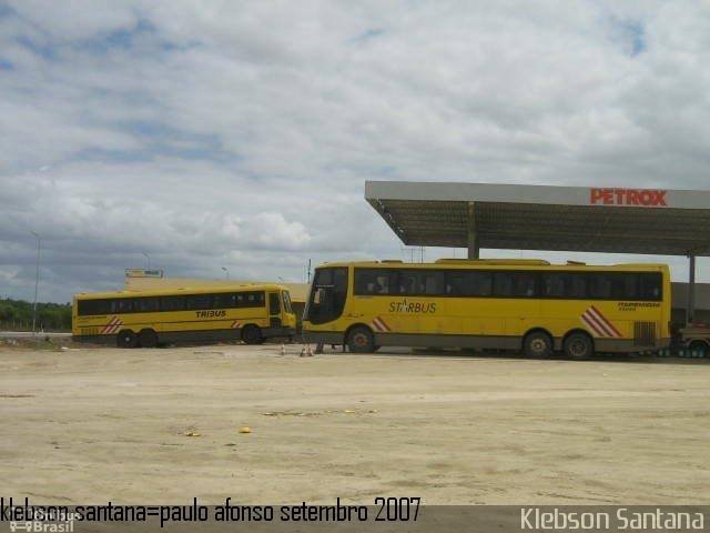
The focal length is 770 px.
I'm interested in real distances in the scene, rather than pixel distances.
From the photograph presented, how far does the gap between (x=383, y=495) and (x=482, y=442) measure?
2.77 meters

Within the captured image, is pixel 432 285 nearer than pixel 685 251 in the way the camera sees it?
Yes

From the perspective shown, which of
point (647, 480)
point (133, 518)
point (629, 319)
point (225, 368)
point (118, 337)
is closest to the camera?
point (133, 518)

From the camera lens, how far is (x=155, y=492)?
6.56 meters

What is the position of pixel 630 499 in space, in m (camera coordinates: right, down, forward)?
(2.30, 1.94, 6.45)

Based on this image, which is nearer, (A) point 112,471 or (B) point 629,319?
(A) point 112,471

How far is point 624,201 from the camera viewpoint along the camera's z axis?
1034 inches

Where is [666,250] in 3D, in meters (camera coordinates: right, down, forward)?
(15.91, -0.82, 39.47)

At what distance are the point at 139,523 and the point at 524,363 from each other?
58.2 feet

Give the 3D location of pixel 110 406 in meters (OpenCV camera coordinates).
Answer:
(-3.78, 2.17, 11.92)

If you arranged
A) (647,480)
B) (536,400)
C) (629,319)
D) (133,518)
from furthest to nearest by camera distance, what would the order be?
(629,319) > (536,400) > (647,480) > (133,518)

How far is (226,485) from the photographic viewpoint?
22.3 feet

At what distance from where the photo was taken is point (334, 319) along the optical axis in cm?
2572

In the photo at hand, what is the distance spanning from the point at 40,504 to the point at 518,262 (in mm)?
20547

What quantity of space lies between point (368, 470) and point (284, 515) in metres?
1.66

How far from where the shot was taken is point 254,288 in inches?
1294

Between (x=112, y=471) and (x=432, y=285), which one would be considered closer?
(x=112, y=471)

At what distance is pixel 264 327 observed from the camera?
32812 millimetres

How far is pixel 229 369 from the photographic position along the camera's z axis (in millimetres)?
20016

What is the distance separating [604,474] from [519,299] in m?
17.7

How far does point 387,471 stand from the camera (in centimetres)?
743

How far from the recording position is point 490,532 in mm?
5570

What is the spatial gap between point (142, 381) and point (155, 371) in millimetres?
2835
